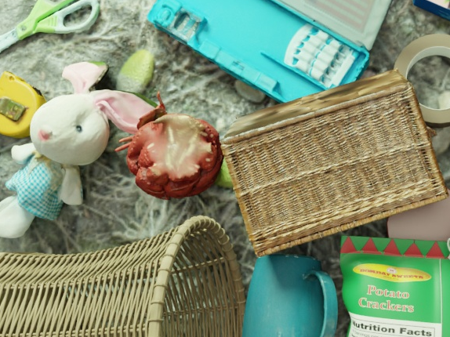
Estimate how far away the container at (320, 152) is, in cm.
68.1
